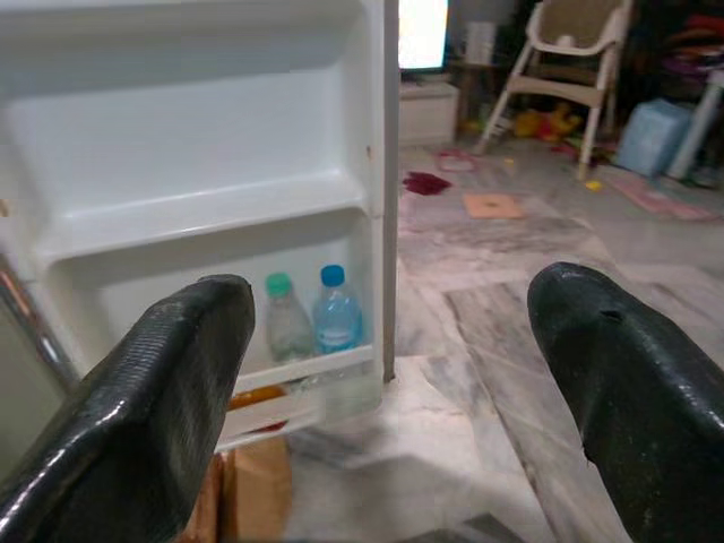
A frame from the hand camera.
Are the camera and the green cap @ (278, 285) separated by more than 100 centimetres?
no
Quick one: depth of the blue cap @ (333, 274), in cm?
57.0 centimetres
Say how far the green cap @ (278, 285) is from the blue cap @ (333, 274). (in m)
0.068 metres
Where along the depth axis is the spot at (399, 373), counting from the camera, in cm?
111.4 centimetres
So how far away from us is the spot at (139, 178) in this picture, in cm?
47.5 centimetres
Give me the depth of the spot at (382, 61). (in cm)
45.9 centimetres
